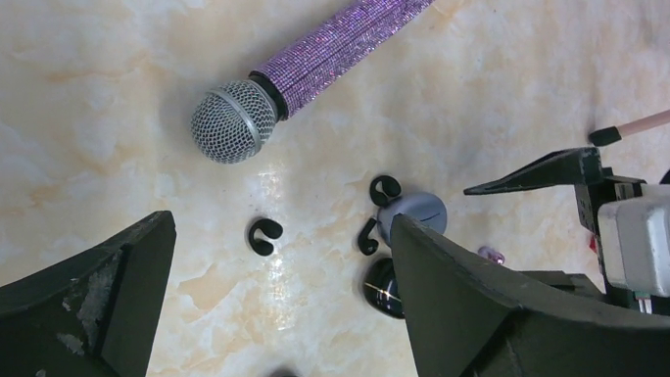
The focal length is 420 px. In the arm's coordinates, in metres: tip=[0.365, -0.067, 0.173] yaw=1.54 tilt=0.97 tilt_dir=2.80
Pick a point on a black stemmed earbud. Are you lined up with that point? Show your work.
Black stemmed earbud: at (270, 228)
Where the gripper would land if lowered vertically: (185, 204)
Error right in the picture ≈ 0.061 m
Error up in the picture ≈ -0.018 m
Picture right, in the arm's axes = (cos(yaw), sin(yaw)) = (cos(1.54), sin(1.54)) = (0.031, 1.000)
Picture up, in the arm's axes = (-sin(yaw), cos(yaw)) = (-1.000, 0.031)
Move = error right × picture right + error up × picture up = 0.061 × (0.031, 1.000) + (-0.018) × (-1.000, 0.031) = (0.020, 0.060) m
Target = tip + move = (0.365, -0.067) + (0.020, 0.060) = (0.385, -0.007) m
Distance to move = √(0.020² + 0.060²) = 0.063 m
Lined up (within 0.02 m)? 0.063 ≥ 0.02, so no
